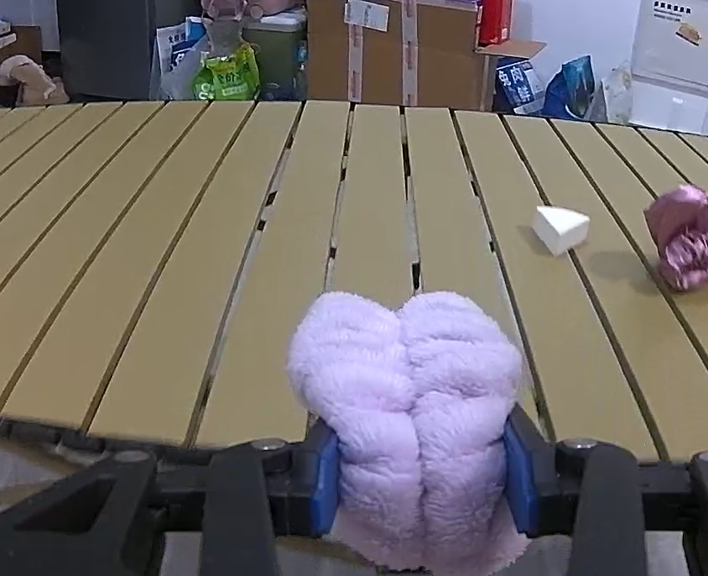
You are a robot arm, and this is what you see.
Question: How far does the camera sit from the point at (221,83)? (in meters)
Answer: 1.954 meters

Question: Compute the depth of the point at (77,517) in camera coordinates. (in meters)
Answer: 0.085 meters

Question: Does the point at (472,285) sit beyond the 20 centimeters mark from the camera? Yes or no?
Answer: Yes

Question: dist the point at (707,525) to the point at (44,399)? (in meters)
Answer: 0.327 meters

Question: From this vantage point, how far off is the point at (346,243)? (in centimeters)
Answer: 46.0 centimeters

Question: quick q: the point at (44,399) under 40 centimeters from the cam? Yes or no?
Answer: Yes

